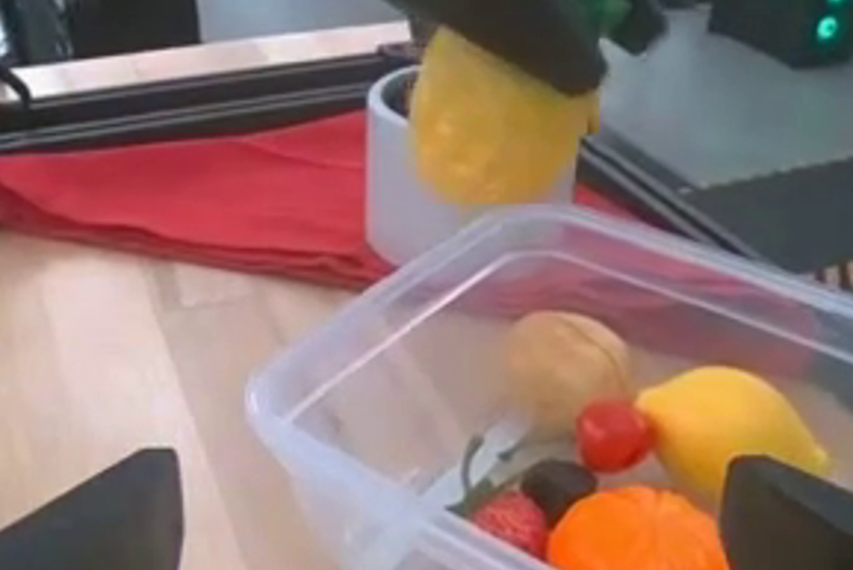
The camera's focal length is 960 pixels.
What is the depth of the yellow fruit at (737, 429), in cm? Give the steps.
Real size: about 4.7 cm
Endpoints: (661, 462), (792, 407)
Size in the image = sqrt((792 - 661)^2 + (462 - 407)^2) = 142 px
Distance from the camera = focal length * real size / size in the image = 960 * 4.7 / 142 = 31.8 cm
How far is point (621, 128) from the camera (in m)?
2.657
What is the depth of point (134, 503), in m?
0.090
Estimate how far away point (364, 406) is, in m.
0.314
